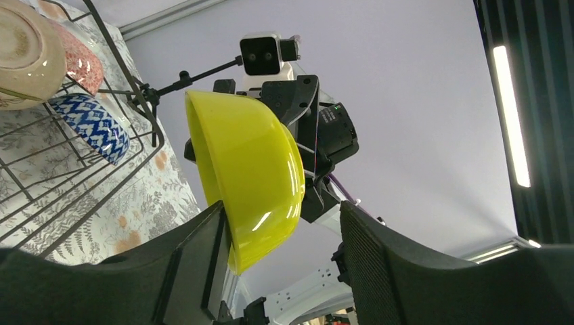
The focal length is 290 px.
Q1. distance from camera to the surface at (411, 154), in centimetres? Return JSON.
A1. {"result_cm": 91.1}

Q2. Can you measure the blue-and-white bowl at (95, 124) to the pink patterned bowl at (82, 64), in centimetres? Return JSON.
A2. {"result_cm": 8.2}

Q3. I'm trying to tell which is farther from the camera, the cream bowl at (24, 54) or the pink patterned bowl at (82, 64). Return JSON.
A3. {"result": "pink patterned bowl"}

